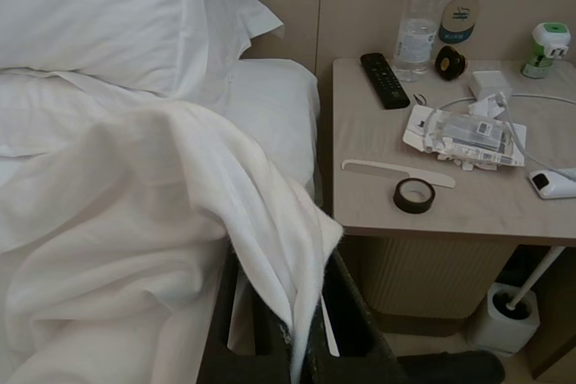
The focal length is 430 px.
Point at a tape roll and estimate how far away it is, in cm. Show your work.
Location: (416, 192)
Edge pixels: (395, 189), (433, 202)
Apparent size = √((433 - 395)² + (202 - 189)²) = 40 px
Real size ≈ 5.7 cm
Distance from the camera = focal length · real size / apparent size = 430 · 5.7 / 40 = 61.3 cm
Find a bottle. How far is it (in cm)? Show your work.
Location: (412, 25)
Edge pixels: (398, 32), (433, 43)
Apparent size = √((433 - 398)² + (43 - 32)²) = 37 px
Real size ≈ 6.7 cm
Distance from the camera = focal length · real size / apparent size = 430 · 6.7 / 37 = 77.9 cm
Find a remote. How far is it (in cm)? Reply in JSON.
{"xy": [380, 74], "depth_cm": 83.6}
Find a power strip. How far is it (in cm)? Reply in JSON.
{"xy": [556, 186], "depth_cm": 61.7}
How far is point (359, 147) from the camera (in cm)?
72.3
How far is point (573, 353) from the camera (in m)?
0.86
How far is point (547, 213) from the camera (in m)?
0.61
